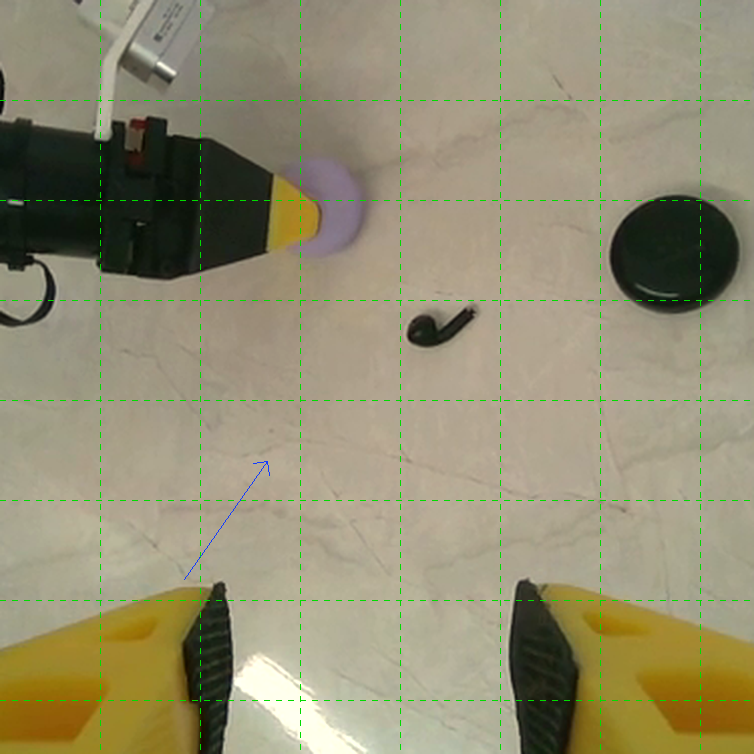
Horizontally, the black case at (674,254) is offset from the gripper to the right.
